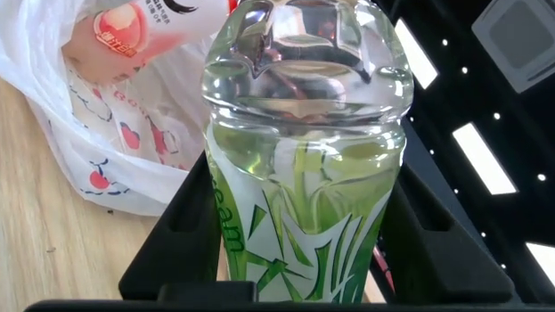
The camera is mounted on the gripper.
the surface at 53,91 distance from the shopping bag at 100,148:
61 millimetres
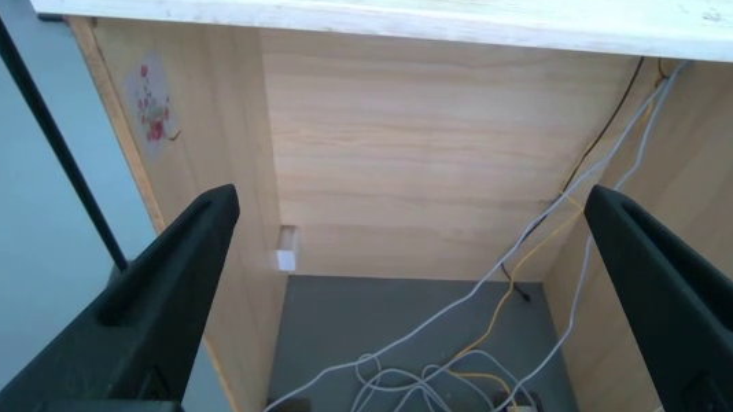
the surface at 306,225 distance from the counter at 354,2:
922 millimetres
